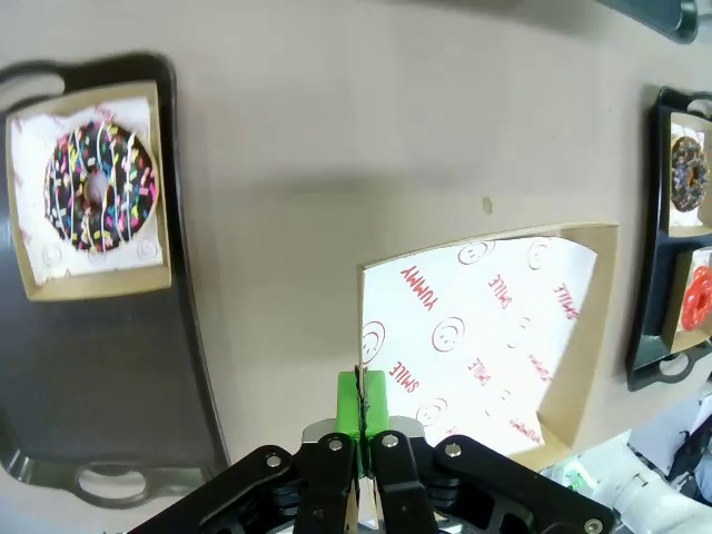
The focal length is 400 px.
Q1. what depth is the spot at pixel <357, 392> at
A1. 131 millimeters

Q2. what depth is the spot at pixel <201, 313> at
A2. 314 millimeters

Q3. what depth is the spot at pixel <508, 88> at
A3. 318 millimeters

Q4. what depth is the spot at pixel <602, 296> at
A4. 161 millimeters

